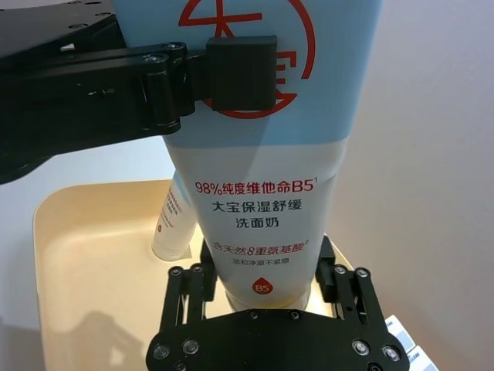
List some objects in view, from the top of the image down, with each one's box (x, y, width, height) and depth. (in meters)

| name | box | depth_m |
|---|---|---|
| beige plastic tray | [34, 181, 168, 190] | 0.348 |
| white blue box | [386, 315, 30, 38] | 0.320 |

